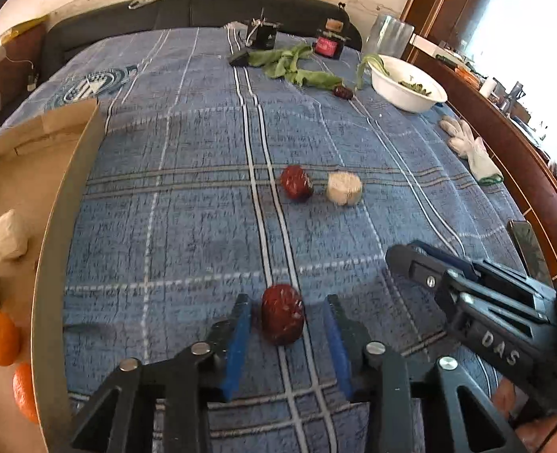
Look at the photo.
**How much extra distance from the camera does pixel x=261, y=141 have compared with pixel x=83, y=299 in cm? Format: JSON**
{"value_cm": 10.0}

**What's the 3D distance the red date at x=283, y=319 to pixel x=241, y=173 in cm? Format: JSON**
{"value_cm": 11.2}

**Can you tell how far the red date at x=283, y=319 is from the camera in cm? Format: JSON**
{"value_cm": 11.2}

**Is pixel x=410, y=54 or is pixel x=113, y=217 the farther one from the camera? Format: JSON**
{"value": "pixel x=410, y=54"}

